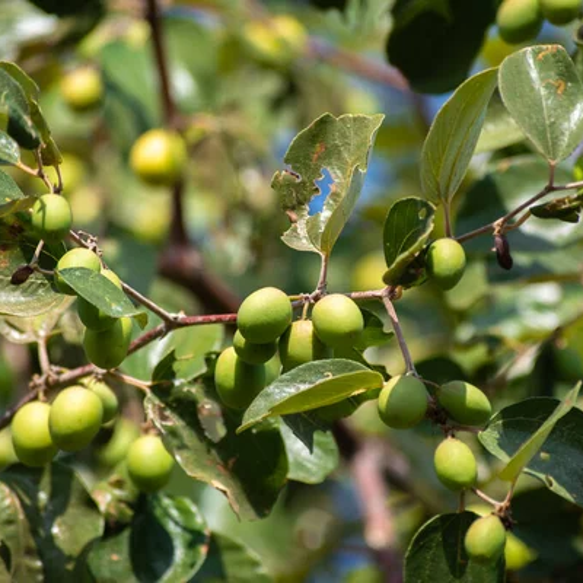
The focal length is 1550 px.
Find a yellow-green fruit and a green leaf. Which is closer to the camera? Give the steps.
Yellow-green fruit: pixel (75, 419), depth ~ 51.5 cm
Green leaf: pixel (311, 389), depth ~ 46.2 cm
Depths: 46.2 < 51.5
Closer to the camera: green leaf
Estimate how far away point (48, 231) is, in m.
0.493
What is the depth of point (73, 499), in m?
0.569
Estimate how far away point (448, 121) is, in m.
0.496
